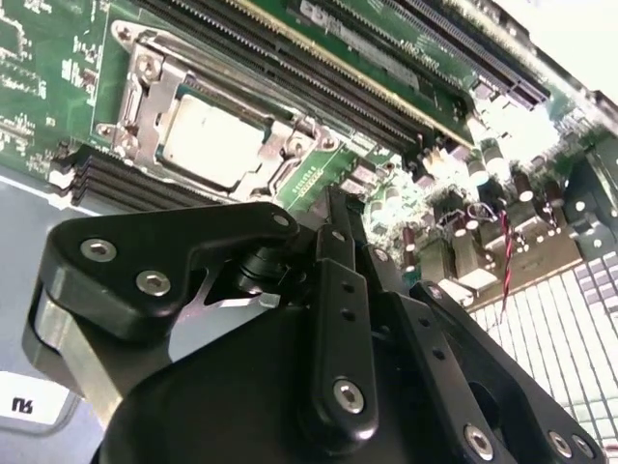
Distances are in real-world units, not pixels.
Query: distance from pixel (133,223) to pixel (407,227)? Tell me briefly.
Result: Just about 6.5in.
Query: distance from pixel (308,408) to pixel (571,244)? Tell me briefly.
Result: Just about 6.7in.
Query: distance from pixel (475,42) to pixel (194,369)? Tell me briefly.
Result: Just about 5.2in.
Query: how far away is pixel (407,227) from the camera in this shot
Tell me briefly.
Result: I'd say 8.6in.
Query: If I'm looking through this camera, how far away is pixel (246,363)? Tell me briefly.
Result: 2.7in, roughly.
